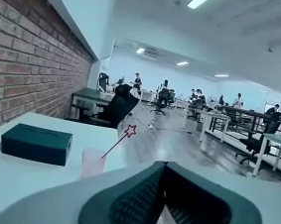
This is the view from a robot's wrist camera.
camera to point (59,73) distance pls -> Around 1.35 meters.
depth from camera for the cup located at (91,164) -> Around 0.46 meters.
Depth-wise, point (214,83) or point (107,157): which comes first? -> Point (107,157).
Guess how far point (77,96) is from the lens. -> Around 2.09 meters.
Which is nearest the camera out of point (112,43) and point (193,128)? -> Point (112,43).
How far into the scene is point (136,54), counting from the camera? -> Around 4.35 meters.
